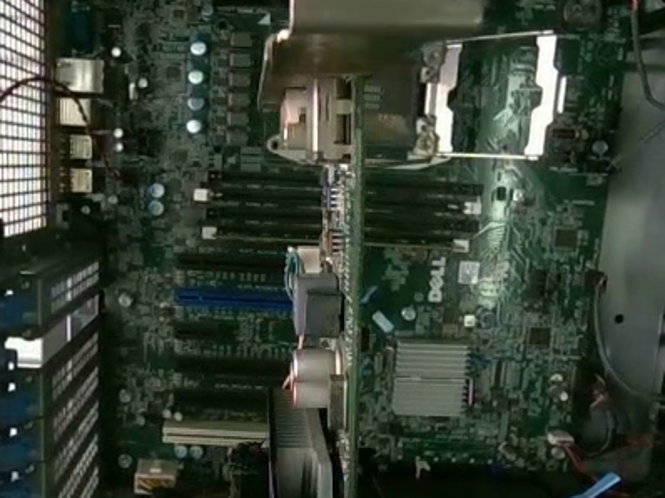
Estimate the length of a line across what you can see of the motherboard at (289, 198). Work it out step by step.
Physical size ≈ 30.0 cm
Opposite edges: (75, 205), (606, 188)
Size in pixels = √((606 - 75)² + (205 - 188)²) = 531 px
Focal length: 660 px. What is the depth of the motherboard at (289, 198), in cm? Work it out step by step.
Distance from the camera = focal length × physical size / size in pixels = 660 × 30.0 / 531 = 37.3 cm
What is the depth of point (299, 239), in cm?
37.4
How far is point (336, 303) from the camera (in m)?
0.13
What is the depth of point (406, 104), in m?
0.36
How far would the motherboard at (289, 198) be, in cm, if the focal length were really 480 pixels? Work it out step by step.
Distance from the camera = focal length × physical size / size in pixels = 480 × 30.0 / 531 = 27.1 cm
